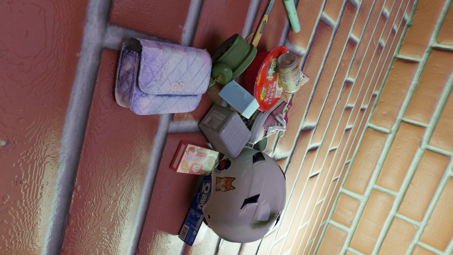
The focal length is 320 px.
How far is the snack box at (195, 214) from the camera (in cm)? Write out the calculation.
Opposite edges: (211, 176), (183, 241)
Physical size ≈ 20.5 cm
Apparent size = √((211 - 183)² + (241 - 176)²) = 71 px
Distance = focal length × physical size / apparent size = 320 × 20.5 / 71 = 92.4 cm
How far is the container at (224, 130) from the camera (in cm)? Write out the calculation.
Opposite edges: (203, 115), (244, 146)
Physical size ≈ 13.4 cm
Apparent size = √((244 - 203)² + (146 - 115)²) = 51 px
Distance = focal length × physical size / apparent size = 320 × 13.4 / 51 = 84.1 cm
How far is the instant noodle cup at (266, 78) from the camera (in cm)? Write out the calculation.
Opposite edges: (274, 48), (266, 111)
Physical size ≈ 18.6 cm
Apparent size = √((274 - 266)² + (111 - 48)²) = 64 px
Distance = focal length × physical size / apparent size = 320 × 18.6 / 64 = 93.0 cm
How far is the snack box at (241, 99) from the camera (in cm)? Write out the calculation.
Opposite edges: (224, 86), (254, 112)
Physical size ≈ 10.0 cm
Apparent size = √((254 - 224)² + (112 - 86)²) = 40 px
Distance = focal length × physical size / apparent size = 320 × 10.0 / 40 = 80.0 cm
